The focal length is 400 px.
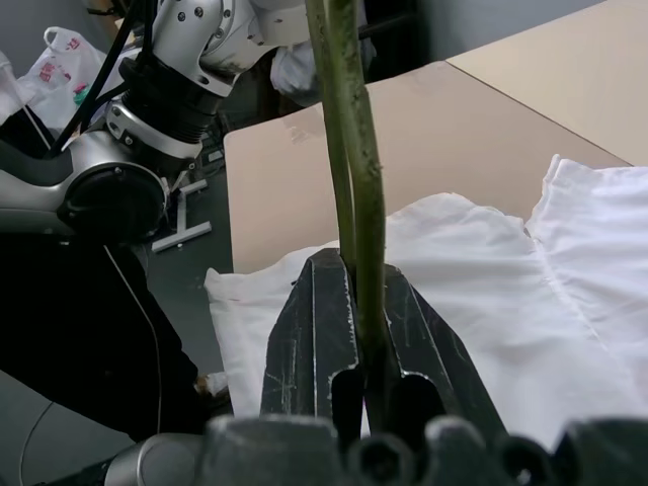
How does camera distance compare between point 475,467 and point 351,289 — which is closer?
point 475,467

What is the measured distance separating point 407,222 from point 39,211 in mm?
300

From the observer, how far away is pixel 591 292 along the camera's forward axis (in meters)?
0.272

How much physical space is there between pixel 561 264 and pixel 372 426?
287mm

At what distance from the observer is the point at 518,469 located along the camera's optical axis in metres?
0.049

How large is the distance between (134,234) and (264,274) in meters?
0.129

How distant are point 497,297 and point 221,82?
0.248 metres

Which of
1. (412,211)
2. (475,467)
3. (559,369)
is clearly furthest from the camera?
(412,211)

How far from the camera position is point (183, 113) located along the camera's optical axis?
26.8cm

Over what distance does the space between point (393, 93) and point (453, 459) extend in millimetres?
655

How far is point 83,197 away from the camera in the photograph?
0.855 feet

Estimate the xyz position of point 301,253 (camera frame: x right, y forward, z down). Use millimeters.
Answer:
(-16, 391, 13)

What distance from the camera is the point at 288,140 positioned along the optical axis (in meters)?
0.599

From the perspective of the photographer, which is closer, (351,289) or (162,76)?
(351,289)

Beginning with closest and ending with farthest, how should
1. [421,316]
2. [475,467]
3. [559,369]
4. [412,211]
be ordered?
[475,467] → [421,316] → [559,369] → [412,211]

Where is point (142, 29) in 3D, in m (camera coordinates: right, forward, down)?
(-0.118, 0.267, -0.142)

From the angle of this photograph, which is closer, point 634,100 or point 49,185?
point 49,185

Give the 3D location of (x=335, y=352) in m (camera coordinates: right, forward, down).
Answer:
(0.003, 0.060, 0.017)

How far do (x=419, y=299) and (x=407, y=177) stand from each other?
0.396m

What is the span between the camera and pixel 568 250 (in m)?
0.303

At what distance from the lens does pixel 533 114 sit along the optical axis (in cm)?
48.9

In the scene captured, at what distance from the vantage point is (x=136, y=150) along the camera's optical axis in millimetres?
273

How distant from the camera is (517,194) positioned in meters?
0.384
